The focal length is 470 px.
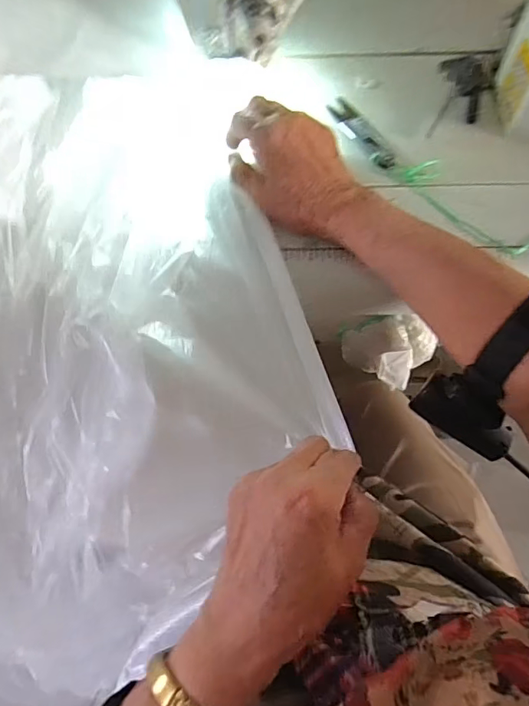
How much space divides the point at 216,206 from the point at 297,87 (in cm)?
16.0

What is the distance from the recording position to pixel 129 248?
36.0cm

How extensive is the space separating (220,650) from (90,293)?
234mm

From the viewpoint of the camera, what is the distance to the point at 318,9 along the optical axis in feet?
1.588

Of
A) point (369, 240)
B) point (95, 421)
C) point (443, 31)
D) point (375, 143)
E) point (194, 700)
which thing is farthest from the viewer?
point (443, 31)

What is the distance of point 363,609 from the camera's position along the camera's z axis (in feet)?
0.988

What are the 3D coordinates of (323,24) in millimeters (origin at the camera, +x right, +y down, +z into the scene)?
(61, -339, 489)

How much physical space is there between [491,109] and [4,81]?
16.07 inches

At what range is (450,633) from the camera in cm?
26.5

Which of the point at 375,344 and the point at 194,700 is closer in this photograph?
the point at 194,700

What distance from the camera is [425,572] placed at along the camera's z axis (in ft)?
1.235

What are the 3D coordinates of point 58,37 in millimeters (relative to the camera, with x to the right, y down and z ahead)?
(-159, -244, 365)

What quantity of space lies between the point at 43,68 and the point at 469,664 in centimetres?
47.5

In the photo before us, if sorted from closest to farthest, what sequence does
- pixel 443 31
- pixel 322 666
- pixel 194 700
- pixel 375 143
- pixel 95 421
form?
pixel 194 700 → pixel 322 666 → pixel 95 421 → pixel 375 143 → pixel 443 31

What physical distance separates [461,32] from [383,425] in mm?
415

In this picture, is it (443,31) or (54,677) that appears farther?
(443,31)

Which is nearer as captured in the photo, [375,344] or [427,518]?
[427,518]

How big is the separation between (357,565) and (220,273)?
0.226m

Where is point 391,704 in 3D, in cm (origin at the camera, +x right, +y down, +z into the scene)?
(6.1, 16.9, 22.8)

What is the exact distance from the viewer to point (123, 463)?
30.6 centimetres

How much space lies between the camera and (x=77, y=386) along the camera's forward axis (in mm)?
316

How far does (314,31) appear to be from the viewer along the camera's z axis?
49.1 centimetres

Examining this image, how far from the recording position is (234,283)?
0.364 metres
